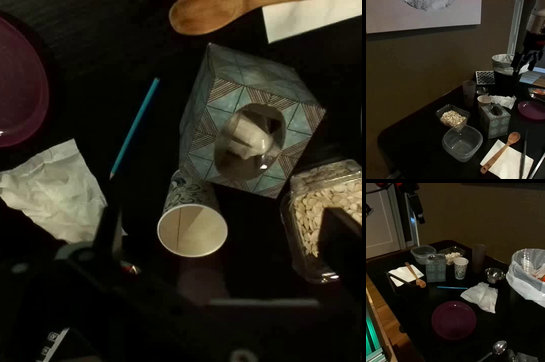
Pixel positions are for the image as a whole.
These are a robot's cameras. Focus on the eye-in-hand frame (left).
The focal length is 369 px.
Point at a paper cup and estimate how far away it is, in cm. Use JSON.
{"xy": [191, 229], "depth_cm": 52.6}
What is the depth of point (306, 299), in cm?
68.6
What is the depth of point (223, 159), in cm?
39.7
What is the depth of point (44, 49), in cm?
46.9
